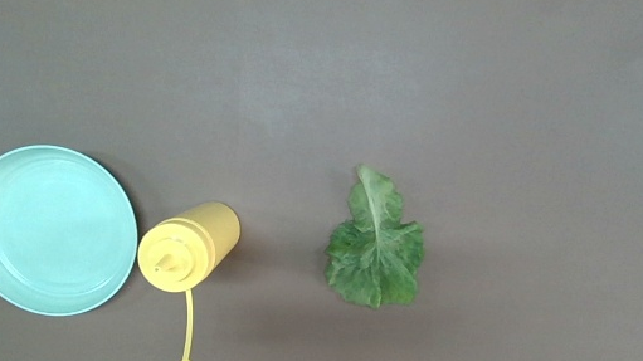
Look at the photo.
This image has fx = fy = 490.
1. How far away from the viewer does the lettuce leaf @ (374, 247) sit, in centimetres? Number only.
56.6
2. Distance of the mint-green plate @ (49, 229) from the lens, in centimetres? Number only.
57.0
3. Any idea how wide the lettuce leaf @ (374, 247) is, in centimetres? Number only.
10.7
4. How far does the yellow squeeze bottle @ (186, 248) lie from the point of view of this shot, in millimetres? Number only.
412
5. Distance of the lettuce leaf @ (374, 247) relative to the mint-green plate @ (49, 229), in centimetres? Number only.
38.2
